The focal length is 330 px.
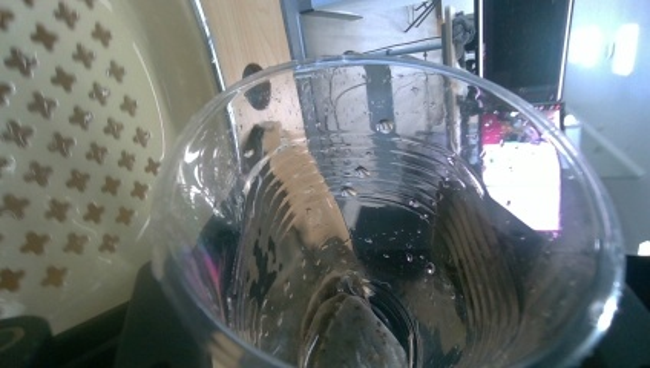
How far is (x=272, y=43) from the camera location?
1.306ft

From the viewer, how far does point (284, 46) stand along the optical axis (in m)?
0.42

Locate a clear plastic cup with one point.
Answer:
[384, 223]

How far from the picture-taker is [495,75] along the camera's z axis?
1624 mm

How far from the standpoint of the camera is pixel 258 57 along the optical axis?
0.37 metres
